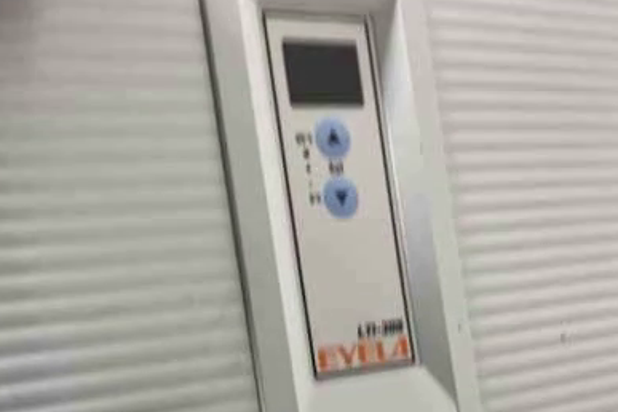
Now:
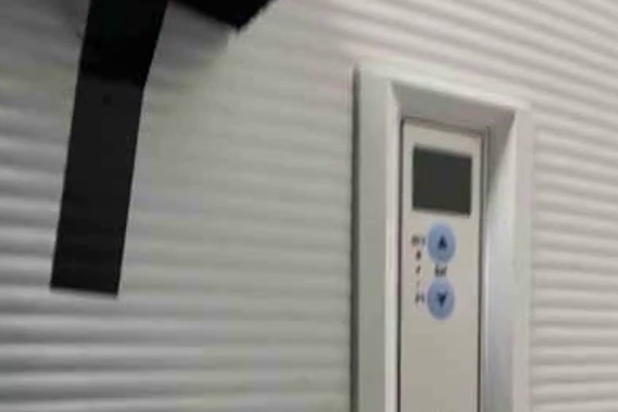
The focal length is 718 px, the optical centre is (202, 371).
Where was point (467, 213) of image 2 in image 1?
[359, 103]
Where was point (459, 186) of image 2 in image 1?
[345, 77]
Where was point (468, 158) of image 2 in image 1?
[352, 46]
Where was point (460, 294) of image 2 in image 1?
[364, 190]
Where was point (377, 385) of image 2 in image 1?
[272, 292]
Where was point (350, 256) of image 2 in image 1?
[222, 161]
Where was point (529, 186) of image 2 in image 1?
[428, 64]
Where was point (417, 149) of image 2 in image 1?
[287, 42]
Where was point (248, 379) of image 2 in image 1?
[120, 299]
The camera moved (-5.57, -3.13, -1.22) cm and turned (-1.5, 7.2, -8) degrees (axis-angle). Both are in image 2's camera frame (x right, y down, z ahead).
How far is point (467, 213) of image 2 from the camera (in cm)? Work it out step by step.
Match in image 1: (359, 103)
Lens distortion: small
Without the rotation = (359, 103) rotated by (1.5, -7.2, 8) degrees = (304, 106)
Disparity in x = 304 - 467 = -163 px
Pixels from centre = 304 - 202 = 102 px
Depth = (focal length × move right - pixels from centre × move ahead) / disparity = (718 × (-5.57) - 102 × (-1.22)) / (-163) = (-3999.26 - (-124.44)) / (-163) = -3874.82 / (-163) = 23.8 cm
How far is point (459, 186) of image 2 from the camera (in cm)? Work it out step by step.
Match in image 1: (345, 77)
Lens distortion: small
Without the rotation = (345, 77) rotated by (1.5, -7.2, 8) degrees = (294, 78)
Disparity in x = 294 - 459 = -165 px
Pixels from centre = 294 - 202 = 92 px
Depth = (focal length × move right - pixels from centre × move ahead) / disparity = (718 × (-5.57) - 92 × (-1.22)) / (-165) = (-3999.26 - (-112.24)) / (-165) = -3887.02 / (-165) = 23.6 cm
